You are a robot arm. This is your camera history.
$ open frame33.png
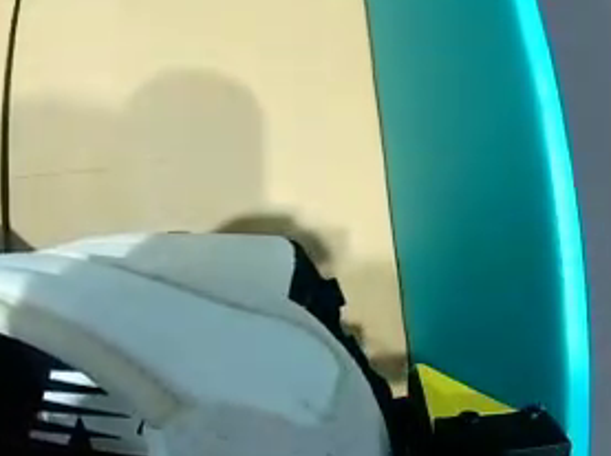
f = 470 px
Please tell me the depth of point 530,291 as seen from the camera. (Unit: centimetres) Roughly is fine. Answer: 14
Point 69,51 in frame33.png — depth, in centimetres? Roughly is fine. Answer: 22
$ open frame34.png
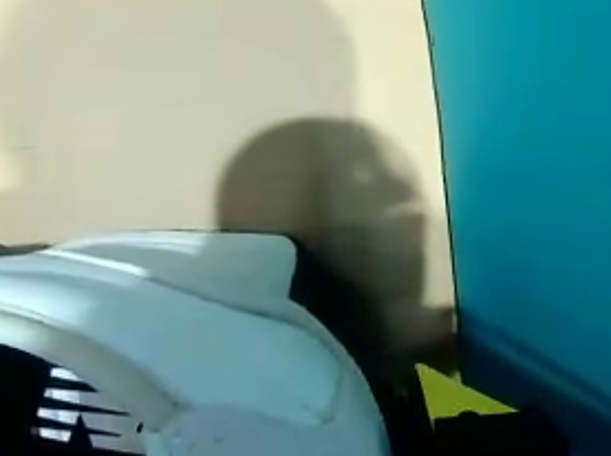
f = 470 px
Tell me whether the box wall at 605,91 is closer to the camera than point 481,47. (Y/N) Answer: Y
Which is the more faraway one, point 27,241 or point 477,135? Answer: point 27,241
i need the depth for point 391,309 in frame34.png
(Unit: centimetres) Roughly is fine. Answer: 16
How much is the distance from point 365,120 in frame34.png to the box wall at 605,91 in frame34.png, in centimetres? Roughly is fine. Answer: 10
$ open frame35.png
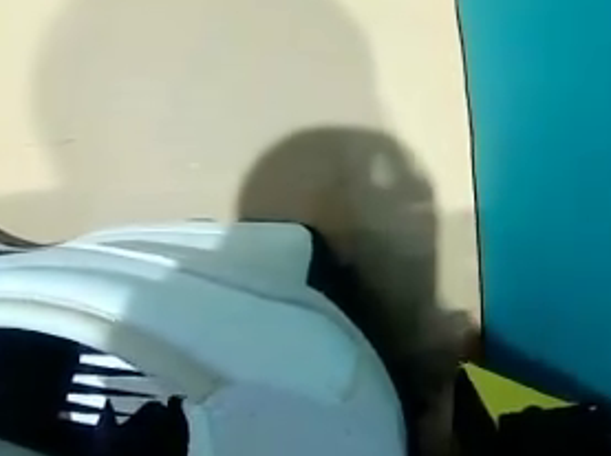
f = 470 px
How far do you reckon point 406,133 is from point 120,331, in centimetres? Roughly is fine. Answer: 12
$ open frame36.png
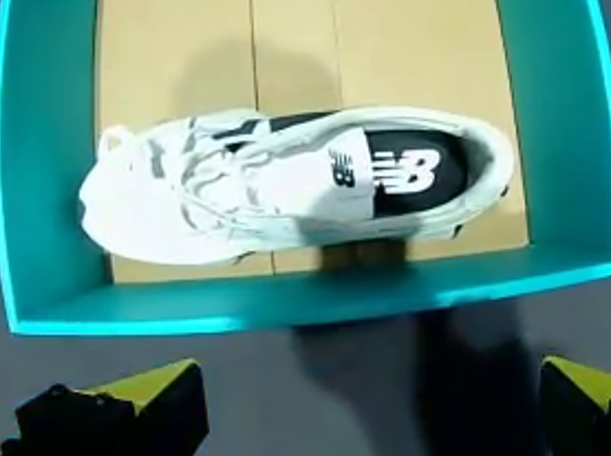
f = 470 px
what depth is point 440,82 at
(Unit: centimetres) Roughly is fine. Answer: 36
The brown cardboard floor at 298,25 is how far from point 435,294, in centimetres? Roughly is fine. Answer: 25
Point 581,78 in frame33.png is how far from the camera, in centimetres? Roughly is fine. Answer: 29
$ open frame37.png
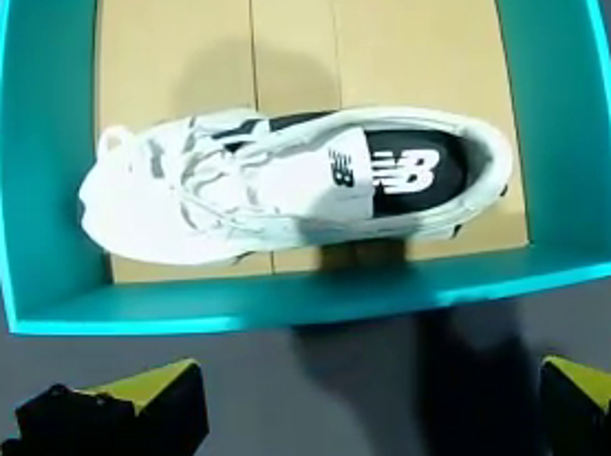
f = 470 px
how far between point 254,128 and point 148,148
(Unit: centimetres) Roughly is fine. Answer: 7
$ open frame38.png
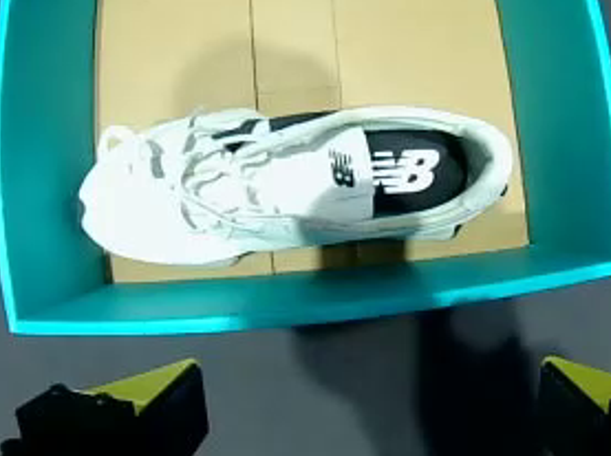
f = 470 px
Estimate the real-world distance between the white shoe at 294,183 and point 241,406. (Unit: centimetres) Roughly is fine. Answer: 21
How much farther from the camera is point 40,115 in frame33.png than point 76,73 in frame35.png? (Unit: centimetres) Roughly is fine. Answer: 6
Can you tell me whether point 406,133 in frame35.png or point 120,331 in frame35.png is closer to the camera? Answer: point 120,331 in frame35.png
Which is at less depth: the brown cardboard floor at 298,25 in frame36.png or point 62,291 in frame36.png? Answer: point 62,291 in frame36.png
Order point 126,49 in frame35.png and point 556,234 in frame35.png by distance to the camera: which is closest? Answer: point 556,234 in frame35.png
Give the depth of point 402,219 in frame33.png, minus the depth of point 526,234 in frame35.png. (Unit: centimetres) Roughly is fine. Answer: 11
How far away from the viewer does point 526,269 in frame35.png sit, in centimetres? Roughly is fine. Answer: 13
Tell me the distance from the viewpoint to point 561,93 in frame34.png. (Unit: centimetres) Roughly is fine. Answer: 8
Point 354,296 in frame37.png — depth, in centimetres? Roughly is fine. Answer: 25
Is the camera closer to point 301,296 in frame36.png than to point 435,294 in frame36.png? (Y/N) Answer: N
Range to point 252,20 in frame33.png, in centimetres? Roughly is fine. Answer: 24
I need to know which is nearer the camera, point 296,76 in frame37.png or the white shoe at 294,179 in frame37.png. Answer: white shoe at 294,179 in frame37.png
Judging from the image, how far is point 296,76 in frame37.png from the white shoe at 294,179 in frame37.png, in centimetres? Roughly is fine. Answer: 13
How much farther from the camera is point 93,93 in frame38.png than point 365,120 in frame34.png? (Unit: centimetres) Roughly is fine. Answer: 21
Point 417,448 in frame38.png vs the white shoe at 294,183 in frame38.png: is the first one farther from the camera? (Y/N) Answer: Y
